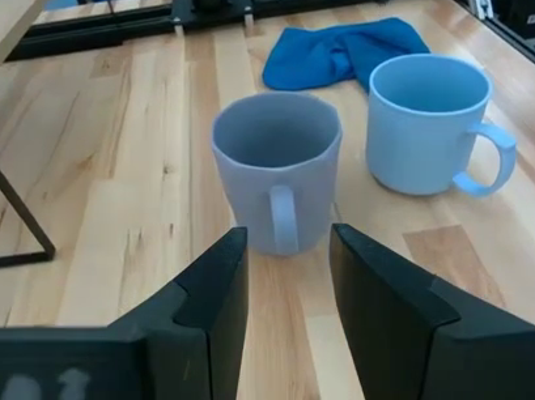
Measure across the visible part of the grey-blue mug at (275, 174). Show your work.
Actual size ≈ 7.5 cm
Edges: (220, 174), (335, 174)
Size in pixels = 335 − 220 = 115 px
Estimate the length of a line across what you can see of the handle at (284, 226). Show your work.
Actual size ≈ 4.2 cm
Edges: (280, 186), (288, 254)
Size in pixels = √((288 − 280)² + (254 − 186)²) = 68 px
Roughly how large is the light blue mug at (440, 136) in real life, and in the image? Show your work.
Actual size ≈ 10.9 cm
Edges: (439, 192), (442, 56)
Size in pixels = √((442 − 439)² + (192 − 56)²) = 136 px
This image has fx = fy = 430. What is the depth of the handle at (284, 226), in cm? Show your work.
Depth = focal length × actual size ÷ size in pixels = 430 × 4.2 ÷ 68 = 26.6 cm
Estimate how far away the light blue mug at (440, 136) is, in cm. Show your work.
Depth = focal length × actual size ÷ size in pixels = 430 × 10.9 ÷ 136 = 34.5 cm
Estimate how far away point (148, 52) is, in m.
0.61
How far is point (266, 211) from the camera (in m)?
0.28
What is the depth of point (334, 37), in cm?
53.2
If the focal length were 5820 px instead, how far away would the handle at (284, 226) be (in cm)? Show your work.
Depth = focal length × actual size ÷ size in pixels = 5820 × 4.2 ÷ 68 = 359.5 cm
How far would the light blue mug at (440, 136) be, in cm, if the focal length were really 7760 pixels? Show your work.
Depth = focal length × actual size ÷ size in pixels = 7760 × 10.9 ÷ 136 = 621.9 cm
